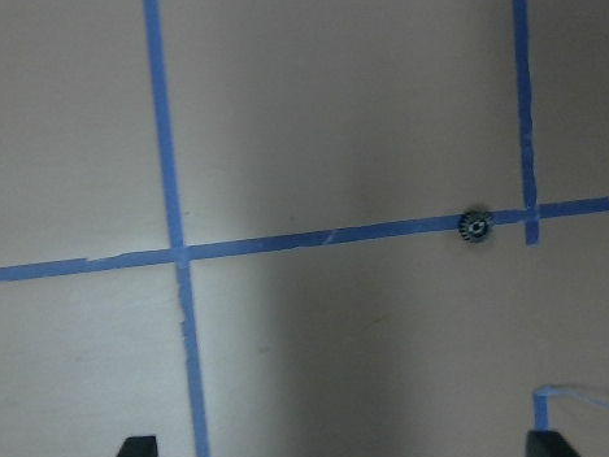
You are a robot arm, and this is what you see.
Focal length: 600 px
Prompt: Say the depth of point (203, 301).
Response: Approx. 415 millimetres

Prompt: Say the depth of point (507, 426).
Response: Approx. 429 millimetres

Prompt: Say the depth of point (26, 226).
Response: Approx. 407 millimetres

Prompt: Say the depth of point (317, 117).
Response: Approx. 405 millimetres

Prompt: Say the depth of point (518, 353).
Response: Approx. 425 millimetres

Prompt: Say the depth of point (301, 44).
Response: Approx. 400 millimetres

